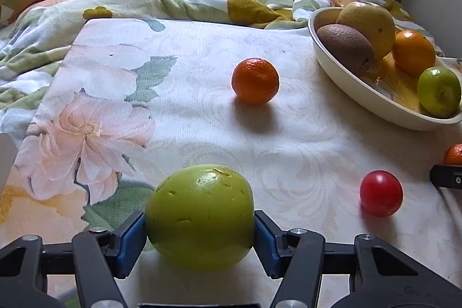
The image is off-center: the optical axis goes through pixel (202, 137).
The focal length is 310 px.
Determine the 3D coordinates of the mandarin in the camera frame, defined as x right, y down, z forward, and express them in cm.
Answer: (4.2, -4.9, 22.7)
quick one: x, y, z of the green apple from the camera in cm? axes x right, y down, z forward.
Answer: (0.0, 2.7, 12.1)
